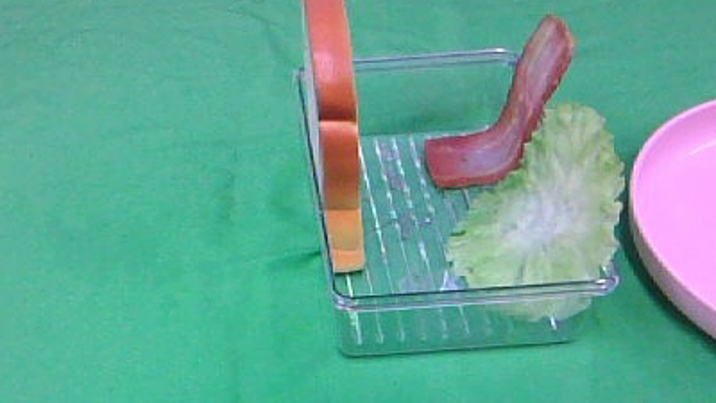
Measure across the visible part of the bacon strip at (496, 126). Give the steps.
True size ≈ 10.6 cm
Edges: (441, 186), (576, 42)
Size in pixels = sqrt((576 - 441)^2 + (186 - 42)^2) = 197 px
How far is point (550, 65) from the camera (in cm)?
47.7
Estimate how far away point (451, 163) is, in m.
0.530
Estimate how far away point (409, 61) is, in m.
0.529
